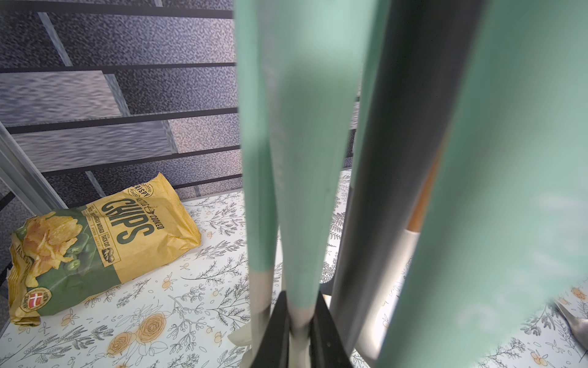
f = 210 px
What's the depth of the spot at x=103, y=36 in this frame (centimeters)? About 36.3 cm
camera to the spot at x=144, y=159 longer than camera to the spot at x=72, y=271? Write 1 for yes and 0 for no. 1
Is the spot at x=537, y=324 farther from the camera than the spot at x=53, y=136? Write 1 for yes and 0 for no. 0
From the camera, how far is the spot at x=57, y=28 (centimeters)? About 34.1 cm
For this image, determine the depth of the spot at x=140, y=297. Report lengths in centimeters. About 35.0 cm
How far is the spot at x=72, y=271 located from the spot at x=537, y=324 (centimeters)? About 72.2 cm
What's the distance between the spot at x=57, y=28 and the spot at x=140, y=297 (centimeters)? About 44.2 cm
